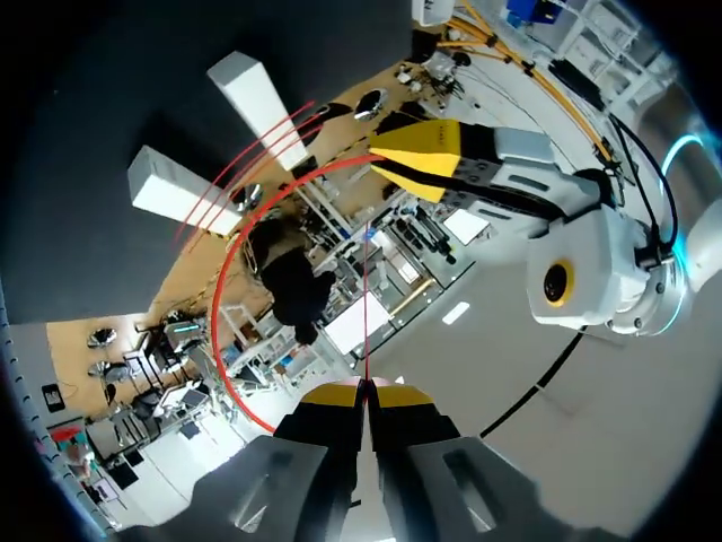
Between pixel x=207, y=137 and pixel x=395, y=333, the one that lies farther from the camera is pixel x=395, y=333.
Between pixel x=434, y=276 and pixel x=301, y=314, the one that lies farther from the camera is pixel x=434, y=276.
Between pixel x=207, y=339 and pixel x=278, y=373, the one that lies farther from the camera is pixel x=278, y=373.
